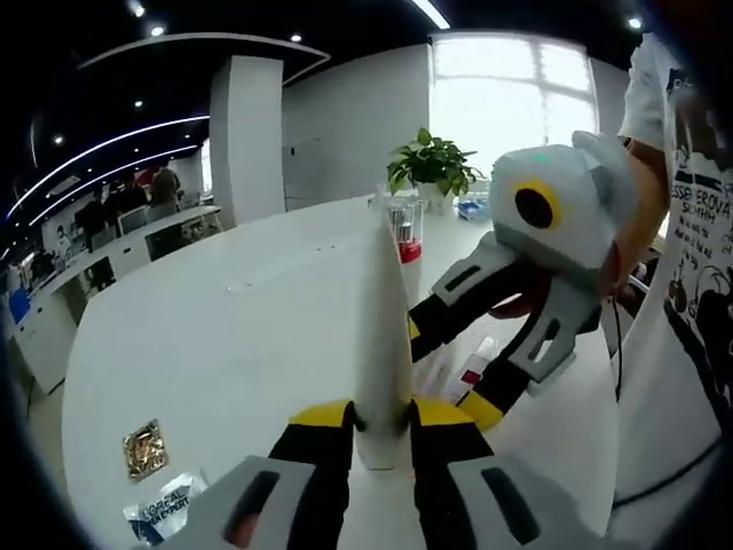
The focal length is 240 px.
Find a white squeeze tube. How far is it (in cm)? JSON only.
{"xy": [385, 363], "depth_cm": 8.8}
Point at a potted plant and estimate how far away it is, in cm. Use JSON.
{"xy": [431, 163], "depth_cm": 88.0}
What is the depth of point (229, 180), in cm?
181.2
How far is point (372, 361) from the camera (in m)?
0.088
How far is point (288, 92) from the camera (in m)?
2.397
